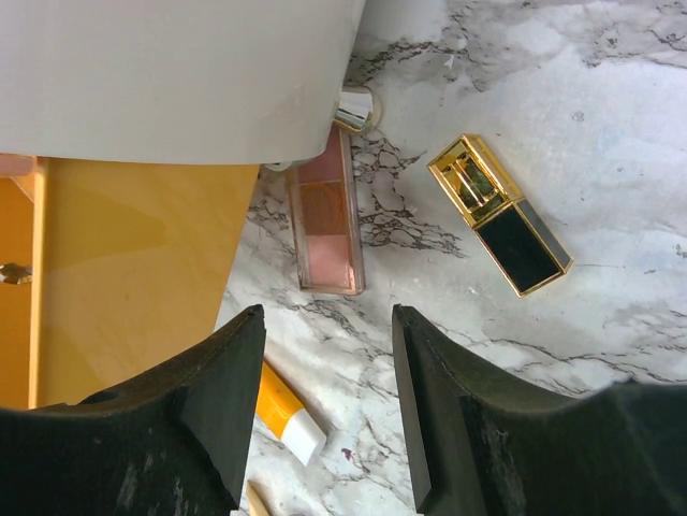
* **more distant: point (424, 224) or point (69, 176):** point (424, 224)
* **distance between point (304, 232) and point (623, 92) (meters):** 0.181
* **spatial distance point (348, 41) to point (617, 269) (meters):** 0.148
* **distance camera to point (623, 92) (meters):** 0.168
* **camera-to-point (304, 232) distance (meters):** 0.272
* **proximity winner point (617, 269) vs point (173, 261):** point (173, 261)
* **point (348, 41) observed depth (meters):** 0.159
